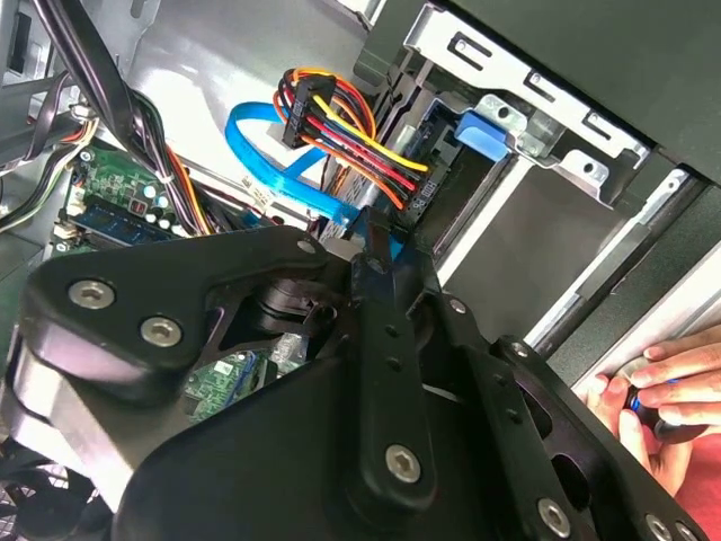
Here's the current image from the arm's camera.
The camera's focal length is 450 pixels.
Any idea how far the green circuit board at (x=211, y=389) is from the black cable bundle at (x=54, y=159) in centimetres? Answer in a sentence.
In the real scene, the green circuit board at (x=211, y=389) and the black cable bundle at (x=54, y=159) are separated by 21.1 centimetres, point to point.

